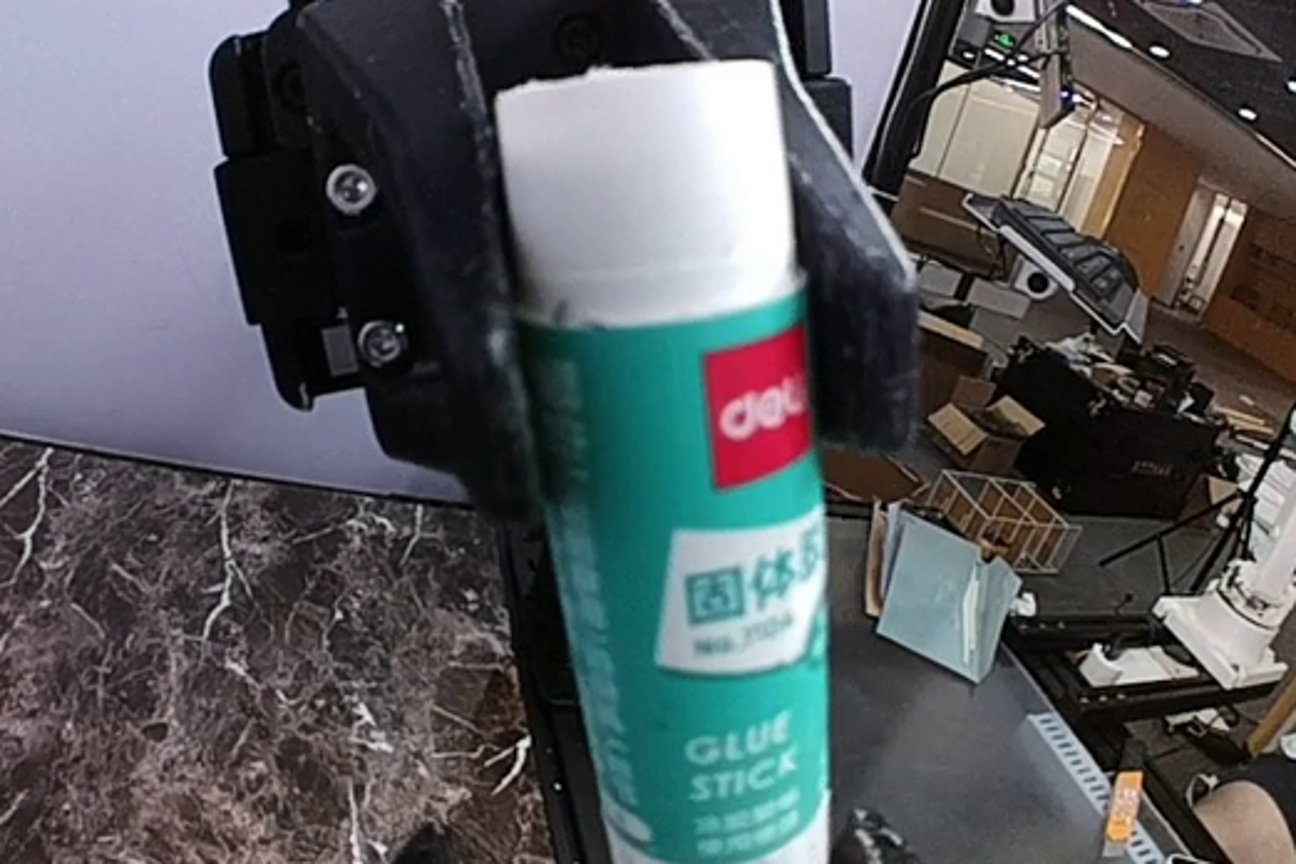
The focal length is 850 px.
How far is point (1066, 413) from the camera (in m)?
3.327
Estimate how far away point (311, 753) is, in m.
0.463
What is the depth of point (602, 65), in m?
0.116
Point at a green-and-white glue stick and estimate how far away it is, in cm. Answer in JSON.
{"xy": [644, 177], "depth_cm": 5.3}
